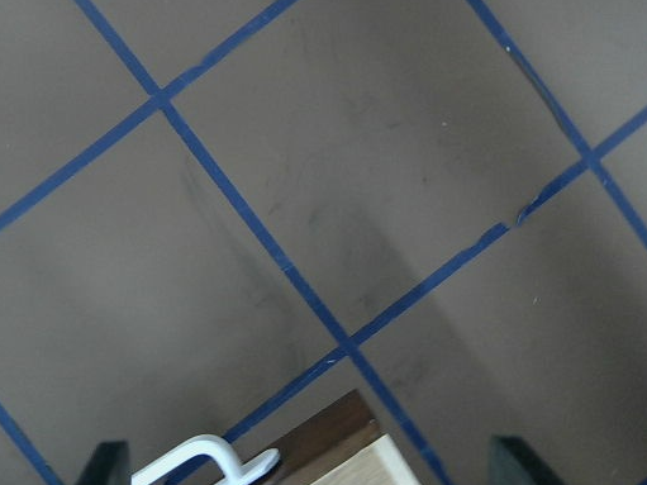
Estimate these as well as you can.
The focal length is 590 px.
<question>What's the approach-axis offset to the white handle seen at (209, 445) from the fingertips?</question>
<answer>Estimated 0.147 m.</answer>
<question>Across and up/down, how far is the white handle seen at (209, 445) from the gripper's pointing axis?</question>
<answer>It's 0.040 m to the left and 0.067 m down.</answer>
